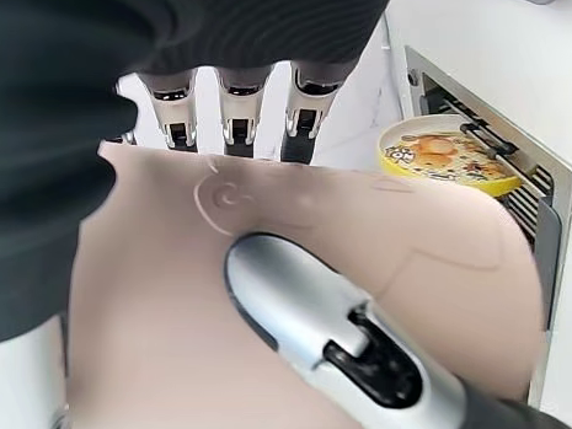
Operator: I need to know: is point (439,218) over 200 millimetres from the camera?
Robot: no
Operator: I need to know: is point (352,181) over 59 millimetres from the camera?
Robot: yes
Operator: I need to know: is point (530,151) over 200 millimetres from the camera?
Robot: yes
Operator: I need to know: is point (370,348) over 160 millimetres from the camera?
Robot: no
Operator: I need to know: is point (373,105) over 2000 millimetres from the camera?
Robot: no
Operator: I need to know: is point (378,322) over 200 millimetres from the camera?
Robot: no
